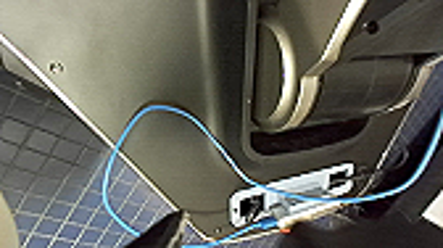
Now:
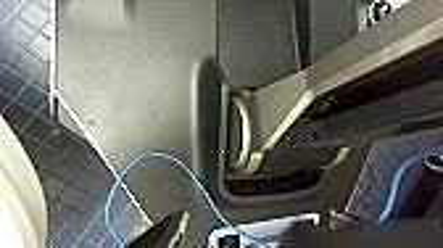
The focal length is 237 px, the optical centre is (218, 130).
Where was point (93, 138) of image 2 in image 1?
[63, 92]
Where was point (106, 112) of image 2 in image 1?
[75, 50]
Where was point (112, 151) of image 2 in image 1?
[94, 109]
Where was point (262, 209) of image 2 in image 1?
[292, 165]
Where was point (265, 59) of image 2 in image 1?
out of view
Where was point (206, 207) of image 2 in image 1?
[227, 168]
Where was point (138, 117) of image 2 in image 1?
[124, 56]
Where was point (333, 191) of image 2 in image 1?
[374, 138]
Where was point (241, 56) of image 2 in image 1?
out of view
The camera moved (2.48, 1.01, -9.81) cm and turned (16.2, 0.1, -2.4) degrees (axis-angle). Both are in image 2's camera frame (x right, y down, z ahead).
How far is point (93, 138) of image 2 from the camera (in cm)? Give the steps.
Same point in image 1: (63, 92)
Lens distortion: small
With the camera's turn undone = (63, 92) rotated by (-16.2, -0.1, 2.4) degrees = (64, 153)
Disparity in x = 64 − 93 = -29 px
Pixels from centre = 64 − 218 = -154 px
Depth = (focal length × move right − pixels from centre × move ahead) ÷ disparity = (237 × 2.48 − (-154) × (-9.81)) ÷ (-29) = (587.76 − 1510.74) ÷ (-29) = -922.98 ÷ (-29) = 31.8 cm
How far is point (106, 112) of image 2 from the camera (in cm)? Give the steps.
Same point in image 1: (75, 50)
Lens distortion: small
With the camera's turn undone = (75, 50) rotated by (-16.2, -0.1, 2.4) degrees = (84, 114)
Disparity in x = 84 − 106 = -22 px
Pixels from centre = 84 − 218 = -134 px
Depth = (focal length × move right − pixels from centre × move ahead) ÷ disparity = (237 × 2.48 − (-134) × (-9.81)) ÷ (-22) = (587.76 − 1314.54) ÷ (-22) = -726.78 ÷ (-22) = 33.0 cm
